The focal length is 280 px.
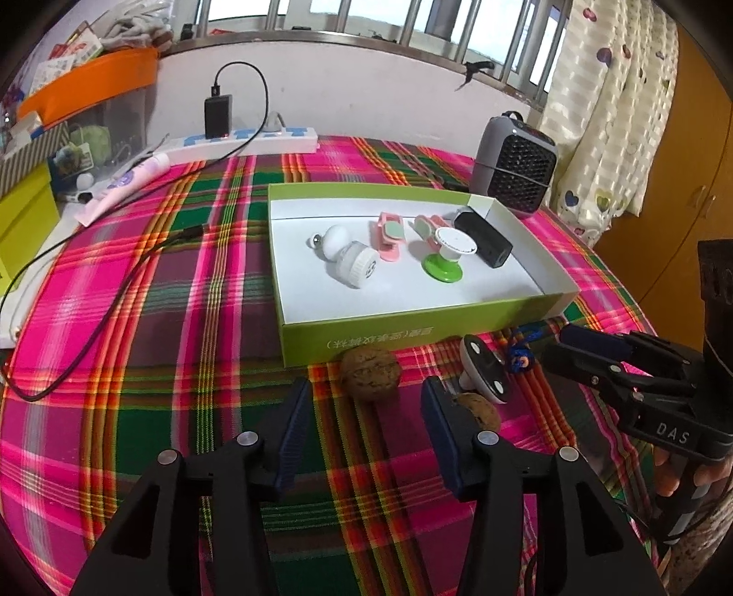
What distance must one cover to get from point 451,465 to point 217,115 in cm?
45.0

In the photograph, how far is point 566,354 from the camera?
0.428 ft

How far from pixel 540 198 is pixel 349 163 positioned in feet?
0.888

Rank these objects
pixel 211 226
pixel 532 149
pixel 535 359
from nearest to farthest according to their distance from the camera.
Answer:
pixel 535 359 → pixel 211 226 → pixel 532 149

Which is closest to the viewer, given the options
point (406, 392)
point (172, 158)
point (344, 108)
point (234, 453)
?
point (234, 453)

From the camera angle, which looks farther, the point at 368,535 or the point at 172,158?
the point at 172,158

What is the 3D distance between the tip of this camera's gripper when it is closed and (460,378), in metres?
0.059

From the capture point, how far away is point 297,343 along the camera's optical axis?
0.413 feet

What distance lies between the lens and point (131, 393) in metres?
0.109

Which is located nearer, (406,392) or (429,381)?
(429,381)

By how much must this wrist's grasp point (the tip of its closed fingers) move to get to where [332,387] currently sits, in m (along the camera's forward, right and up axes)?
(0.010, -0.017, -0.004)

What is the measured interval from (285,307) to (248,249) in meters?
0.067

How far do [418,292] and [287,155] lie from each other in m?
0.294

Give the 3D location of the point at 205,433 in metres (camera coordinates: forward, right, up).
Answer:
(0.110, -0.076, -0.058)

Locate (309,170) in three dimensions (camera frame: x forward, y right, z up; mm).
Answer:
(311, -69, 173)

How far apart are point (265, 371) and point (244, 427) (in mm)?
33

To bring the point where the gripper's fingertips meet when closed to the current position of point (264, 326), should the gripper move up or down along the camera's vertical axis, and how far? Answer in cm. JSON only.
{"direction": "up", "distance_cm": 2.6}

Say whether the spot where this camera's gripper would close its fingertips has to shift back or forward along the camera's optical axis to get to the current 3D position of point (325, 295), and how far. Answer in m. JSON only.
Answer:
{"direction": "forward", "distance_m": 0.048}

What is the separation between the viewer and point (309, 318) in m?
0.165

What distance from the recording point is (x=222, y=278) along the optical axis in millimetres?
174

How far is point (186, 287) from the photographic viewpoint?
163mm

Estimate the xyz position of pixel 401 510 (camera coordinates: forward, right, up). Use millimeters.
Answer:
(104, 16, -90)

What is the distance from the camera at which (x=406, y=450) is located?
124 millimetres

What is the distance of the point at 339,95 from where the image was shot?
0.446 meters

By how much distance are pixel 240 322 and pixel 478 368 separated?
0.445 ft

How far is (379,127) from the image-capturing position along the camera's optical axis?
1.702ft

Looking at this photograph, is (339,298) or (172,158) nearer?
(339,298)
